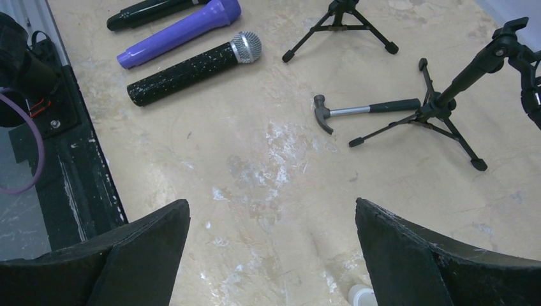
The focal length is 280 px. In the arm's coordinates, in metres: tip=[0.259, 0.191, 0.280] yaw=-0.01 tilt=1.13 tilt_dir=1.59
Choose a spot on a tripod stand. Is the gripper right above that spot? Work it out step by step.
Tripod stand: at (504, 47)
Spot straight below the gripper: (284, 231)
Offset right in the picture ~ 0.210 m
Offset up in the picture ~ 0.154 m
Picture right, in the arm's axes = (cos(yaw), sin(yaw)) = (cos(-0.01), sin(-0.01)) = (1.000, -0.010)
Picture up, in the arm's axes = (-sin(yaw), cos(yaw)) = (0.010, 1.000)
Move = offset right * picture right + offset up * picture up = 0.210 * (1.000, -0.010) + 0.154 * (0.010, 1.000) = (0.212, 0.152) m
New position = tip + move = (0.259, 0.191) + (0.212, 0.152) = (0.471, 0.343) m
Length of the move = sqrt(0.212**2 + 0.152**2) = 0.261 m
Lined up (within 0.02 m)? 0.261 >= 0.02, so no
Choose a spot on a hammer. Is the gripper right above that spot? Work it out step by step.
Hammer: at (410, 104)
Spot straight below the gripper: (284, 231)
Offset right in the picture ~ 0.200 m
Offset up in the picture ~ 0.191 m
Picture right, in the arm's axes = (cos(yaw), sin(yaw)) = (cos(-0.01), sin(-0.01)) = (1.000, -0.010)
Picture up, in the arm's axes = (-sin(yaw), cos(yaw)) = (0.010, 1.000)
Move = offset right * picture right + offset up * picture up = 0.200 * (1.000, -0.010) + 0.191 * (0.010, 1.000) = (0.202, 0.189) m
New position = tip + move = (0.259, 0.191) + (0.202, 0.189) = (0.461, 0.380) m
Length of the move = sqrt(0.202**2 + 0.189**2) = 0.277 m
Lined up (within 0.02 m)? 0.277 >= 0.02, so no
